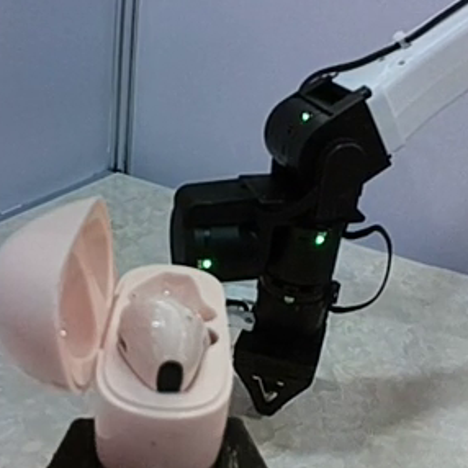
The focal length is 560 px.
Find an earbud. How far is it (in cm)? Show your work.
Location: (164, 336)
Endpoints: (119, 325), (201, 359)
Size in the image = √((201 − 119)² + (359 − 325)²) = 89 px
True size ≈ 1.3 cm
Distance from the camera = focal length × true size ÷ size in the image = 560 × 1.3 ÷ 89 = 8.2 cm
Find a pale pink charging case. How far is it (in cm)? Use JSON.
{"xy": [54, 298], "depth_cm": 7.4}
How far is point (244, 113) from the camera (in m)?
0.931
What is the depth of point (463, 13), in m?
0.356
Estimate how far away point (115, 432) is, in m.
0.074
